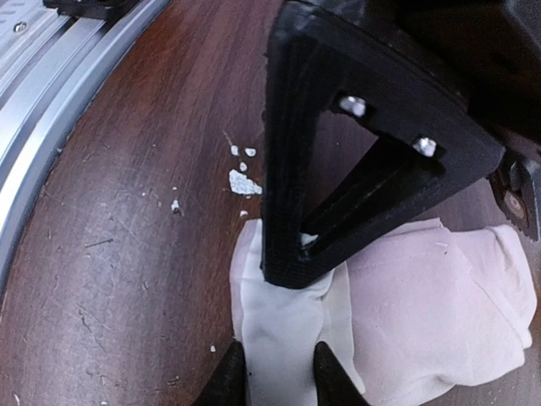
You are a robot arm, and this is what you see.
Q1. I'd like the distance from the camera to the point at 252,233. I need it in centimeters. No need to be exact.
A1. 12

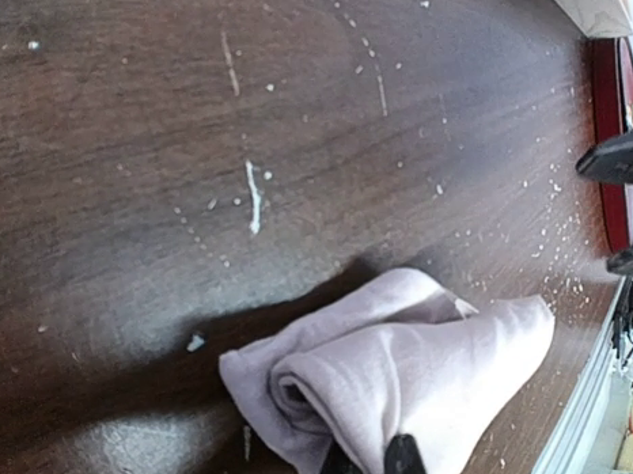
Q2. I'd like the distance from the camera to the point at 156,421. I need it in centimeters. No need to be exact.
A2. 9

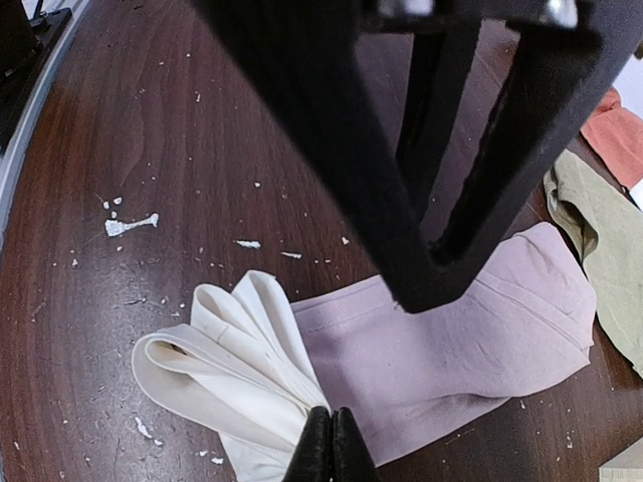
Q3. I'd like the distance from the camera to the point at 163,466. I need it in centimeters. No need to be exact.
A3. 12

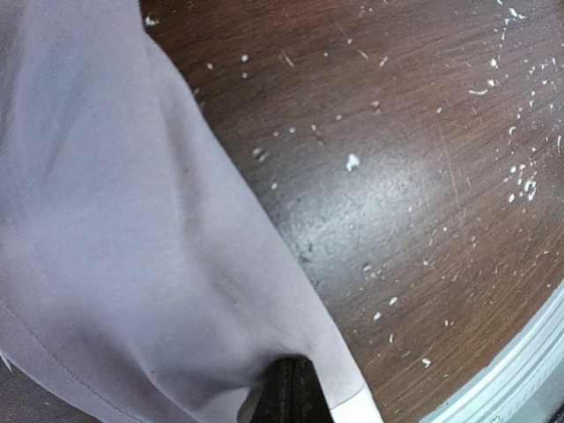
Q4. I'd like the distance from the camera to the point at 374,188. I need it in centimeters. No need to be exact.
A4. 9

